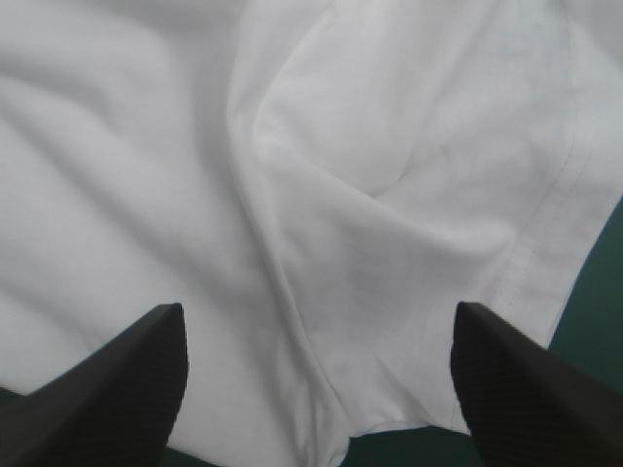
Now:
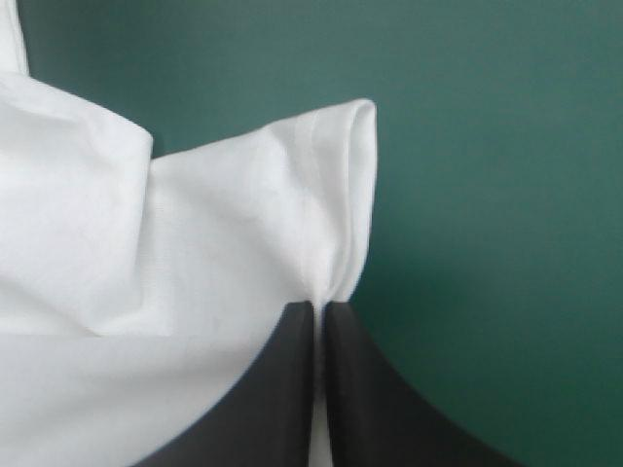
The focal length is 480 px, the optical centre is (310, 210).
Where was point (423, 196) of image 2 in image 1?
out of view
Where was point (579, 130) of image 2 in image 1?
out of view
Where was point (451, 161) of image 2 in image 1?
out of view
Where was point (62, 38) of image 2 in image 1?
out of view
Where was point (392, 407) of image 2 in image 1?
on the gripper
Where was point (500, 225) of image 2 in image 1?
out of view
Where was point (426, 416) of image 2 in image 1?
on the gripper
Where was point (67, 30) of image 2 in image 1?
out of view
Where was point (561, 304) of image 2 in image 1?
out of view
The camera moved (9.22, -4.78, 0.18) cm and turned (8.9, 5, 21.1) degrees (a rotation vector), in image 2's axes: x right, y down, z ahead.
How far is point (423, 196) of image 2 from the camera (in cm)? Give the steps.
Match in image 1: out of view, so can't triangulate
Depth ≈ 17.2 cm
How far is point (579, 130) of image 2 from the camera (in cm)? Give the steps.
Match in image 1: out of view, so can't triangulate
Depth ≈ 16.7 cm
